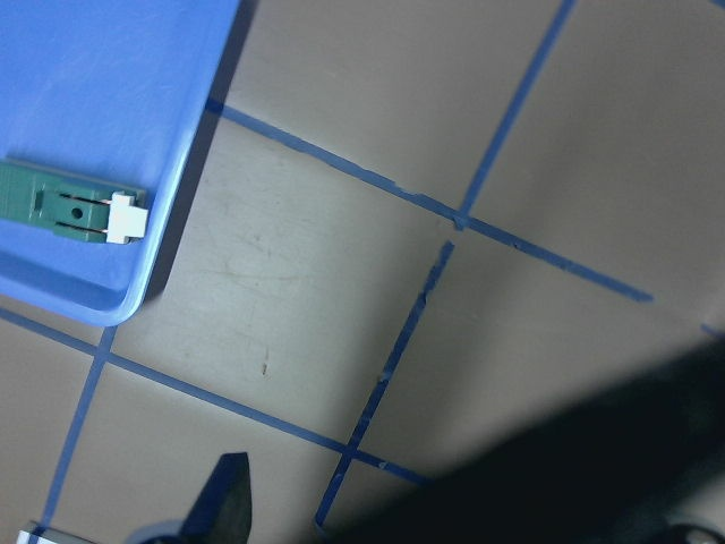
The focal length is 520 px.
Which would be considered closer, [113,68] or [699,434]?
[113,68]

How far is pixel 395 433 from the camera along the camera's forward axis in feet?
1.587

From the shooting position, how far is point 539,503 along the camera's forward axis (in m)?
0.498

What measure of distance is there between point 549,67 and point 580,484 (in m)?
0.376

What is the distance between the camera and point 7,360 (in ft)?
1.545

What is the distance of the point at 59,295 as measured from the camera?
43.5 centimetres

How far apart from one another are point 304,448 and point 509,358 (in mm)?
205

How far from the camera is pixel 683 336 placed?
0.463 metres

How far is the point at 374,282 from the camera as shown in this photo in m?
0.454

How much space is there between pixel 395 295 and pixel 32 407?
0.350 m

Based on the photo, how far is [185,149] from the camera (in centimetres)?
41.2

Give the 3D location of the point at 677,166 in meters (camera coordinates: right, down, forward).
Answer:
(0.257, -0.087, 0.432)

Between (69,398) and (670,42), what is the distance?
59.5 cm

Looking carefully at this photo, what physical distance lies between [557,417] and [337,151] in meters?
0.310

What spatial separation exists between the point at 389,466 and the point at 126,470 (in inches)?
9.74

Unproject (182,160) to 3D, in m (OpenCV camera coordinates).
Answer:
(-0.146, -0.087, 0.413)

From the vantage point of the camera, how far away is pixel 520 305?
458mm

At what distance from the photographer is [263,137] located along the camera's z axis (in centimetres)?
43.0

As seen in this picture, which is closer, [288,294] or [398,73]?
[398,73]

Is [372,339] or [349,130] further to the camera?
[372,339]

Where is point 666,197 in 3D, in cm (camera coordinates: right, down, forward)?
(25.0, -6.1, 43.8)
